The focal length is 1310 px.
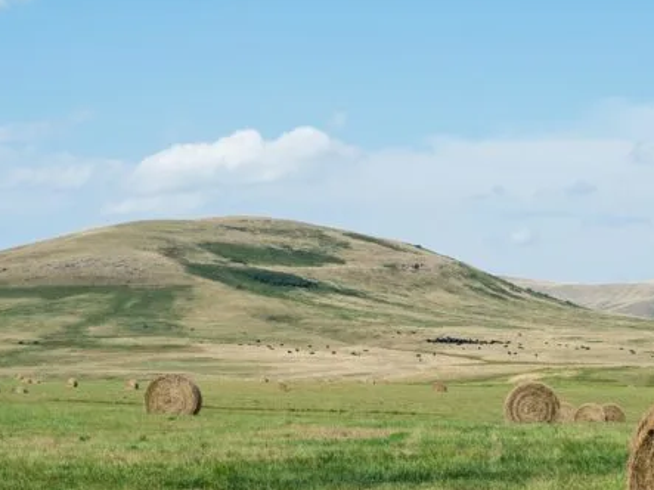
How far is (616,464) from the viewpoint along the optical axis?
24.4 meters

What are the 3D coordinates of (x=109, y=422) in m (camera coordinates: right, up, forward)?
(-6.67, -5.50, 40.94)

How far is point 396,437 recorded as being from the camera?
105 ft

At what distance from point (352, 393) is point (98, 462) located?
138ft

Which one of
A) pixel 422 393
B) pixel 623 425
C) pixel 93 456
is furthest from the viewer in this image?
pixel 422 393

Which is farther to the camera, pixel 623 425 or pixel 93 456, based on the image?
pixel 623 425

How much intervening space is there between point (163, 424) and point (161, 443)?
367 inches

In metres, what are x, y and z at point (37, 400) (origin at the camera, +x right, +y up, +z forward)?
(-12.57, -6.82, 58.18)

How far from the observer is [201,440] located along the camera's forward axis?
105 ft

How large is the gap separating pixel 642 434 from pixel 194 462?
1039 cm

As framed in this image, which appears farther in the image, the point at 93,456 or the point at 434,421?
the point at 434,421

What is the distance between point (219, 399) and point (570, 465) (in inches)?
1487

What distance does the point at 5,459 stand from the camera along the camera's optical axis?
26122 millimetres

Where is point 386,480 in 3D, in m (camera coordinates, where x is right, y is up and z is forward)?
(1.02, -4.07, 22.50)

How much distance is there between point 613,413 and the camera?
4346 centimetres

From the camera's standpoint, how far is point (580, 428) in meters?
35.6

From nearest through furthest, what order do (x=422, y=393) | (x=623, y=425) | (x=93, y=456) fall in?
1. (x=93, y=456)
2. (x=623, y=425)
3. (x=422, y=393)

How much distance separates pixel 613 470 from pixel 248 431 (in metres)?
14.4

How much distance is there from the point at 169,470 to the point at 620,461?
8.55 meters

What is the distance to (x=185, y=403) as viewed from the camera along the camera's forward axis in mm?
48527

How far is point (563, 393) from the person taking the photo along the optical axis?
6422cm

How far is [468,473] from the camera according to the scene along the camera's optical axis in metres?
23.5
